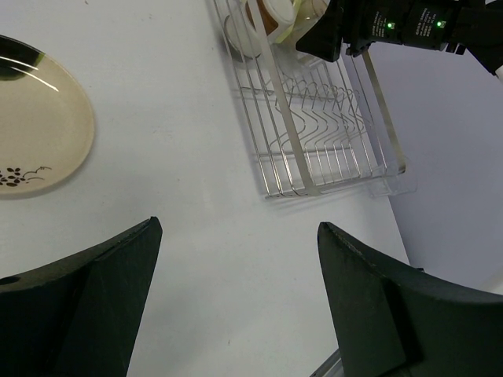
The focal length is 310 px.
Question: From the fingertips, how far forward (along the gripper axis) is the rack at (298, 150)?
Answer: approx. 0.202 meters

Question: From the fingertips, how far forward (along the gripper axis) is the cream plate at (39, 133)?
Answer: approx. 0.148 meters

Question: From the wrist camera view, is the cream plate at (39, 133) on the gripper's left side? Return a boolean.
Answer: true

